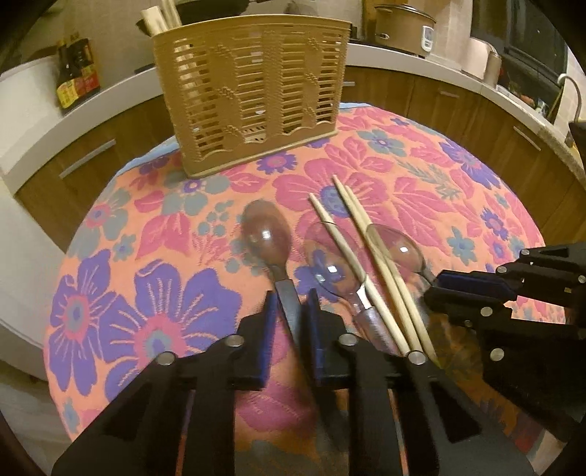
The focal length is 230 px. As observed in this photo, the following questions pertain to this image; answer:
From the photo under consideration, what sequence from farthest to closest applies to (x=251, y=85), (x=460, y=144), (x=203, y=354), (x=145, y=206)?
(x=460, y=144), (x=145, y=206), (x=251, y=85), (x=203, y=354)

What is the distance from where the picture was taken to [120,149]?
28.4 centimetres

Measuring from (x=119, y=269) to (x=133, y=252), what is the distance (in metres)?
0.019

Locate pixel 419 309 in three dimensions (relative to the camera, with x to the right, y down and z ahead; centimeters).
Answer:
(8.3, 4.4, 12.6)

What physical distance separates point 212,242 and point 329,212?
91mm

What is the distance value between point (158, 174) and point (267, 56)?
0.164m

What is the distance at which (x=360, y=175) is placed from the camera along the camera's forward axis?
201 millimetres

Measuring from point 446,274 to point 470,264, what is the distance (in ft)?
0.176

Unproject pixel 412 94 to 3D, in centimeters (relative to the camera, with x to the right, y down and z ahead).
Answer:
(33.5, -41.5, 46.2)

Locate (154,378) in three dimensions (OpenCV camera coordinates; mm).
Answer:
(-47, 46, 56)

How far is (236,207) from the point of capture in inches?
6.93

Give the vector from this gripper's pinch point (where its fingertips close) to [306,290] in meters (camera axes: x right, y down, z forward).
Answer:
(0.009, -0.005, 0.005)

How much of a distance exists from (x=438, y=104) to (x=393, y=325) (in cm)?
77.0

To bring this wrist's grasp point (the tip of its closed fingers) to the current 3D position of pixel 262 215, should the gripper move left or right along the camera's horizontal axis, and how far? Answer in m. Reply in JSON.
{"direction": "left", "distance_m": 0.021}

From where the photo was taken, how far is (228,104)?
160mm

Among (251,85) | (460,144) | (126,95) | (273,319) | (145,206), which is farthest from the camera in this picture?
(460,144)

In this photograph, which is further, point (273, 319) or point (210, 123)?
point (210, 123)

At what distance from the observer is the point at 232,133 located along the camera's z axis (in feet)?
0.605

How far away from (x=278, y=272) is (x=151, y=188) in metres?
0.165

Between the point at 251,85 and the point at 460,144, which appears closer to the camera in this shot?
the point at 251,85

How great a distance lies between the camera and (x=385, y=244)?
15.2cm

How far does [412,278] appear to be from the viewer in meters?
0.140

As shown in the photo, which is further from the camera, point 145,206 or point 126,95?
point 126,95

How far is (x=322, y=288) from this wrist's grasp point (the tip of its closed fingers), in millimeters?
20

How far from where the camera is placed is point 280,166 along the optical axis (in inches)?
8.17

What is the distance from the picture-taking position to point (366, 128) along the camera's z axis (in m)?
0.266

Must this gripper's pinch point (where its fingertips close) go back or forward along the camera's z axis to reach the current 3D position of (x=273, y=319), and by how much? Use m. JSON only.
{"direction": "back", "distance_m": 0.028}
